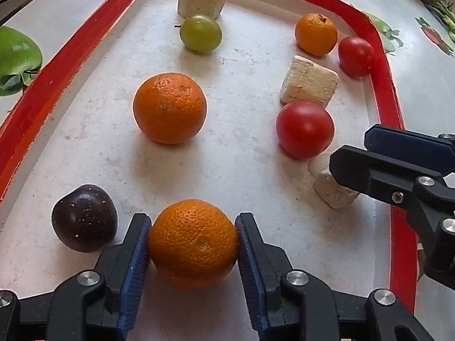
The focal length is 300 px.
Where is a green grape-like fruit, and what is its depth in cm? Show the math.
Pixel: (200, 33)
Opposite edges: (179, 29), (222, 39)
Size in pixels = sqrt((222 - 179)^2 + (39 - 29)^2) = 44 px
Real size ≈ 2.9 cm
Depth = focal length * real size / size in pixels = 300 * 2.9 / 44 = 19.8 cm
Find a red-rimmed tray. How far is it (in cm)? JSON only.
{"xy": [22, 113], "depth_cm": 12.5}
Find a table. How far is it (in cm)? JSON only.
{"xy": [444, 98], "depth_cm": 23.2}
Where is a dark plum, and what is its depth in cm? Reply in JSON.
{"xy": [84, 219], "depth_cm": 10.6}
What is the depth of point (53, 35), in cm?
18.1
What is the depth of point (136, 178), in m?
0.14
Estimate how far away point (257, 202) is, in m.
0.14
